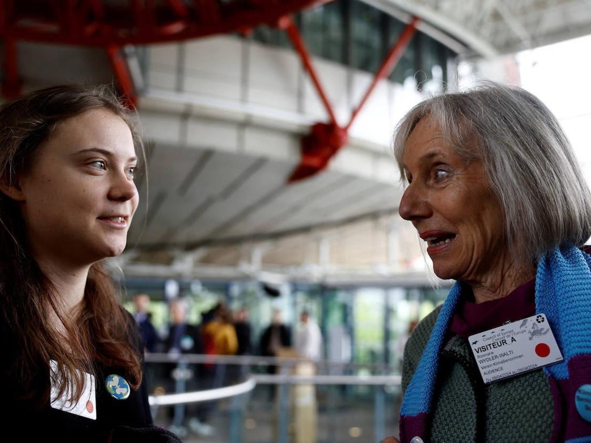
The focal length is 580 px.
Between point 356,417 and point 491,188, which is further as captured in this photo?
point 356,417

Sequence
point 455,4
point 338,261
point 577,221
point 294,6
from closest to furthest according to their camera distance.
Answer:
point 577,221
point 294,6
point 455,4
point 338,261

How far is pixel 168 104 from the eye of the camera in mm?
9730

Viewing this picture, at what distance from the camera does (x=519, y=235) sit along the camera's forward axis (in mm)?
1374

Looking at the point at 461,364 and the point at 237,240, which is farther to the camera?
the point at 237,240

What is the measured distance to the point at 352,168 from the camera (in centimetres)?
1182

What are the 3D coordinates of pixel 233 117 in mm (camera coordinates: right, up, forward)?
(-1111, 1855, 10294)

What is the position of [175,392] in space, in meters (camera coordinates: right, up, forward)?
(-1.78, -2.52, 8.54)

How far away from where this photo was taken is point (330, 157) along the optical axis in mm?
10775

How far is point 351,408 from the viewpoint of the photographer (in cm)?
801

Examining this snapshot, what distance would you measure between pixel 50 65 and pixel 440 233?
9.33m

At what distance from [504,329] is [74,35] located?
7299 mm

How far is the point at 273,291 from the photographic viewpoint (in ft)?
52.9

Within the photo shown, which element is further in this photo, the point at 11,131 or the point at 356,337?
the point at 356,337

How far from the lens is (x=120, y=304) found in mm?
1702

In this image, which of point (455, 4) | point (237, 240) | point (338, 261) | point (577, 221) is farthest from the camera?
point (338, 261)

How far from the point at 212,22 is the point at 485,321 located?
6.93 metres

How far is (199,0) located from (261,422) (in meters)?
6.49

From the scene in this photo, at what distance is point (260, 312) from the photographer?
61.3ft

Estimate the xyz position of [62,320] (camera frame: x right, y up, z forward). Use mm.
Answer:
(-563, -239, 1391)

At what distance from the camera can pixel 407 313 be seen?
15014 mm

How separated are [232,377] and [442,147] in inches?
338

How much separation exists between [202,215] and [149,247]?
551 centimetres
